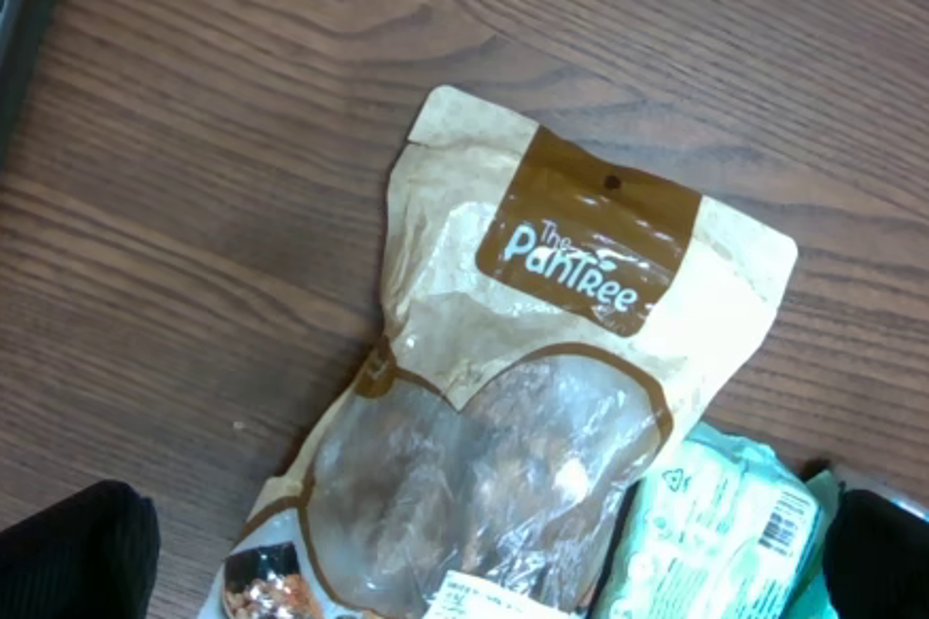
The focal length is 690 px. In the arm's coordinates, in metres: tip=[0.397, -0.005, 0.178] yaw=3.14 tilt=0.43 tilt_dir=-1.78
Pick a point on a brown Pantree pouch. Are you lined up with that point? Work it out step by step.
Brown Pantree pouch: pixel (586, 285)
Where the gripper would land: (438, 359)
Error right in the image ≈ 0.054 m
Error up in the image ≈ 0.026 m
Image right, in the arm's axes = (cos(yaw), sin(yaw)) = (cos(3.14), sin(3.14)) = (-1.000, 0.002)
Image up, in the arm's axes = (-sin(yaw), cos(yaw)) = (-0.002, -1.000)
Move = error right × image right + error up × image up = 0.054 × (-1.000, 0.002) + 0.026 × (-0.002, -1.000) = (-0.054, -0.026) m
Target = tip + move = (0.397, -0.005) + (-0.054, -0.026) = (0.343, -0.031) m
Length of the move = √((-0.054)² + (-0.026)²) = 0.060 m
Lined up (within 0.02 m)? 0.060 ≥ 0.02, so no
